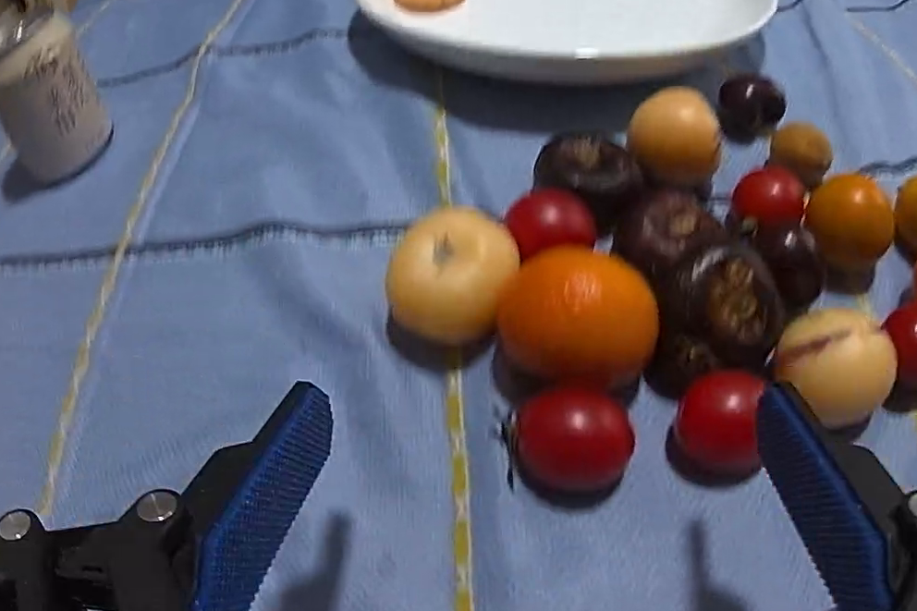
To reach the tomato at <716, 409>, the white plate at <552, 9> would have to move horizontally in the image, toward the right.
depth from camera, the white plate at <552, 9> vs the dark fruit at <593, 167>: farther
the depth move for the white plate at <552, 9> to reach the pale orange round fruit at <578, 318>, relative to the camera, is closer
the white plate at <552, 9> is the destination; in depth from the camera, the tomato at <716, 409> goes farther
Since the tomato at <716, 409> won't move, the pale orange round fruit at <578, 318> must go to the right in the image to meet it.
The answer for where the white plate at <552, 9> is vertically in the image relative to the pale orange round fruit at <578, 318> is up.
